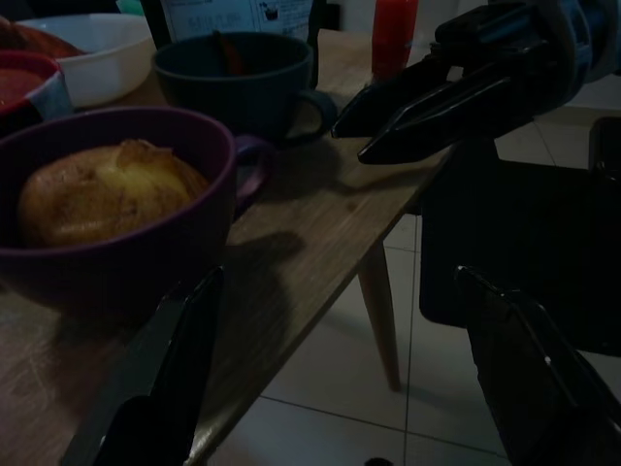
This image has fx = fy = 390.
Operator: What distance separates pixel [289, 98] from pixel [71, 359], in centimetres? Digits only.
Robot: 16.9
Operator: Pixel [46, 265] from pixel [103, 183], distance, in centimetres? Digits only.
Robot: 4.9
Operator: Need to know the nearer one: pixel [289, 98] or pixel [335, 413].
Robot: pixel [289, 98]
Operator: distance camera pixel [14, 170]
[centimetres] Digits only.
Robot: 16.5
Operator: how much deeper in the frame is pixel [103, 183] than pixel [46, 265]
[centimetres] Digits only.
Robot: 3.9
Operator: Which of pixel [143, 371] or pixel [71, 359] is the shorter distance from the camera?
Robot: pixel [143, 371]
